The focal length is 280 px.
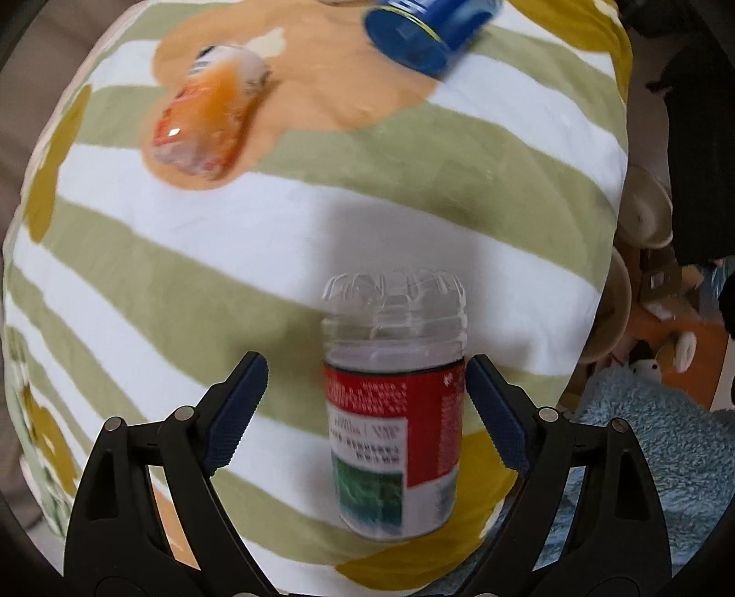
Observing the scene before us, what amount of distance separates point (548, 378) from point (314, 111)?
214 mm

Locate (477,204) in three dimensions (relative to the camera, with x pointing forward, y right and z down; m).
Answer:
(0.142, 0.063, -0.049)

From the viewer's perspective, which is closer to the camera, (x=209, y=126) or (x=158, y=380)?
(x=209, y=126)

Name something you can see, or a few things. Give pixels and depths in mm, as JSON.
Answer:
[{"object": "bed", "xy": [229, 256], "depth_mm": 155}, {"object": "red-label cup", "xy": [394, 413], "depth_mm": 93}]

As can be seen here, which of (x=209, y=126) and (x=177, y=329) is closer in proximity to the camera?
(x=209, y=126)

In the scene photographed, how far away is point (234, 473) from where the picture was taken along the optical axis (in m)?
0.153

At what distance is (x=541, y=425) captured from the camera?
6.5 cm

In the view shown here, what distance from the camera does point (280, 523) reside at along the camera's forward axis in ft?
0.483

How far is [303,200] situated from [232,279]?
62 mm

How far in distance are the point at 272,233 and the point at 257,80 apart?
0.112 metres

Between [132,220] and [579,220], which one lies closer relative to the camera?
[579,220]

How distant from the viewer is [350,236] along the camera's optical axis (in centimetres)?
14.8

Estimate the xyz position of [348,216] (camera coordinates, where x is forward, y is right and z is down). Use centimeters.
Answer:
(14.9, -0.8, -4.1)

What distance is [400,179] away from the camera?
0.482ft

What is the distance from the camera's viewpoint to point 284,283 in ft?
0.497

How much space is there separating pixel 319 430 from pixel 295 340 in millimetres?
54

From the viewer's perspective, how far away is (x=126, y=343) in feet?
0.542

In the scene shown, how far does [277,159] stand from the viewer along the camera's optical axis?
0.152 meters
